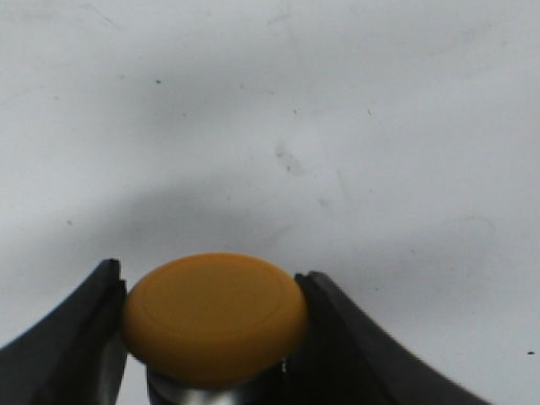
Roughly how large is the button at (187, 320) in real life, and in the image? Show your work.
Physical span ~ 3.6 cm
Endpoints: (122, 320), (307, 320)
Span in the image = 307 - 122 = 185 px
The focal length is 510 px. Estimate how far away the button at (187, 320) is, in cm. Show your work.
Distance from the camera = focal length * physical span / span in the image = 510 * 3.6 / 185 = 9.9 cm
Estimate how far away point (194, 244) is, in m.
0.207
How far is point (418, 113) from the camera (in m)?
0.205
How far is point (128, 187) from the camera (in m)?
0.203
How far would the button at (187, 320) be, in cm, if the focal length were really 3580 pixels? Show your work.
Distance from the camera = focal length * physical span / span in the image = 3580 * 3.6 / 185 = 69.7 cm
